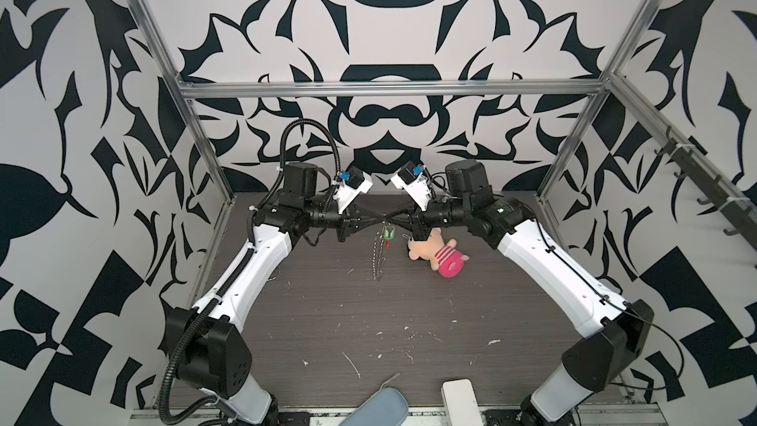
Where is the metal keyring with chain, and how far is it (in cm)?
(378, 243), 79.1 cm
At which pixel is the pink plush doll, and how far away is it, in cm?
(444, 258), 98.7 cm
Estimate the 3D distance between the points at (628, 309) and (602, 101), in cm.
78.9
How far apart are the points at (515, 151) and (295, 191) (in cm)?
86.1
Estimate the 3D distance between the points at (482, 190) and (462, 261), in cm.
44.4
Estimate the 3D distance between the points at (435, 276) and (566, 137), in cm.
65.1
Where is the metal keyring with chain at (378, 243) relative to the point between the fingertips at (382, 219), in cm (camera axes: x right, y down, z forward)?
-0.8, 5.6, 5.9
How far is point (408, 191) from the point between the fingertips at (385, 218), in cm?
10.8
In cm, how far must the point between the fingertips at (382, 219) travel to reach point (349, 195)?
10.9
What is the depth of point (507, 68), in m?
0.945
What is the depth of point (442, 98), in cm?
101.2
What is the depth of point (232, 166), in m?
1.184
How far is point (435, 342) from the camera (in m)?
0.892
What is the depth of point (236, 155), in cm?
115.9
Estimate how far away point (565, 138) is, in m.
1.117
